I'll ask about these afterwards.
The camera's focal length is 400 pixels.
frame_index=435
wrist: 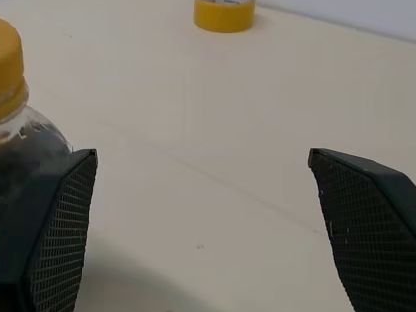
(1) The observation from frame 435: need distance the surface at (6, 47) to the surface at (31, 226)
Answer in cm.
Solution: Straight line: 8.1 centimeters.
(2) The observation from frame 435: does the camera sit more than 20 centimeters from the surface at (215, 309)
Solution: yes
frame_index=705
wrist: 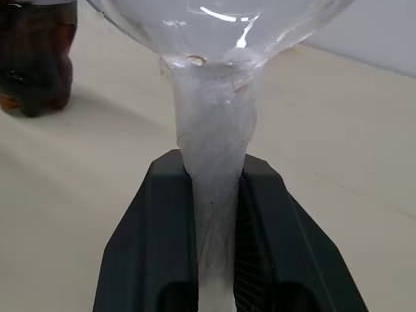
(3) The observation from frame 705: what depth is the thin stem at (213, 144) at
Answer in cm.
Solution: It's roughly 7.4 centimeters from the lens.
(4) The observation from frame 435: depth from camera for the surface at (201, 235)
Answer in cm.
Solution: It's 28.0 centimeters away.
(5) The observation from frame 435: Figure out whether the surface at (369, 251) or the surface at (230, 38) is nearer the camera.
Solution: The surface at (369, 251), I think.
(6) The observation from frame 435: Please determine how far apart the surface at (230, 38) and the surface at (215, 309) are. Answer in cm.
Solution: It's about 41.4 centimeters.
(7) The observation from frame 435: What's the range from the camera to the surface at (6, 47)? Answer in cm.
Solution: I'd estimate 11.9 centimeters.
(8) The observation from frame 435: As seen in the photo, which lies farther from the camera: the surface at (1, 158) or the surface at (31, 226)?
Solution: The surface at (1, 158) is further away.
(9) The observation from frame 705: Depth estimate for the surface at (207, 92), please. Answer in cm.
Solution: Its depth is about 7.2 centimeters.
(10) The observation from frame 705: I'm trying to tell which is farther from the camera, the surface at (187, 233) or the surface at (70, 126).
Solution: The surface at (70, 126) is further away.
